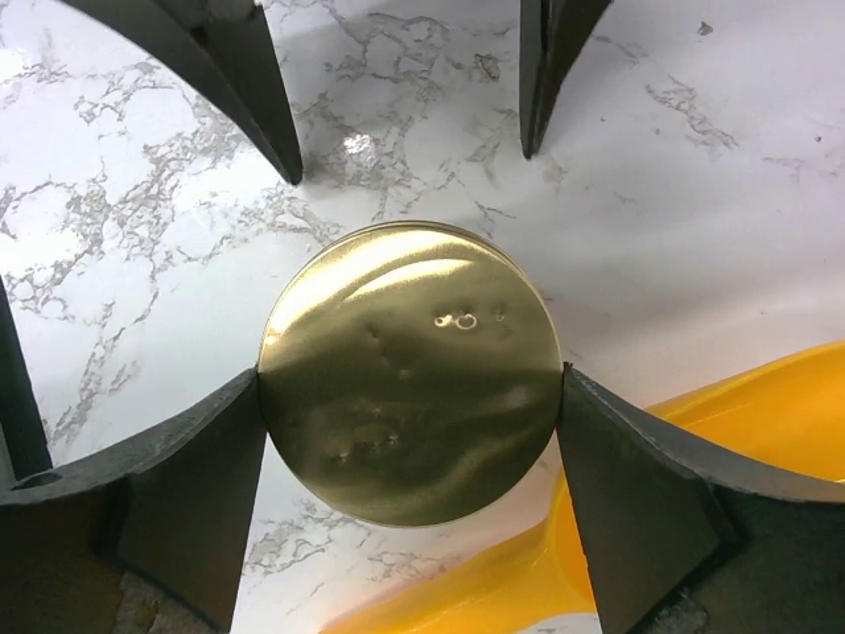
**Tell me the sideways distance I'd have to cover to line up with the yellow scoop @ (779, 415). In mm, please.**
right: 108 mm

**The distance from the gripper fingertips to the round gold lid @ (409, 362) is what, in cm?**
approximately 1.7 cm

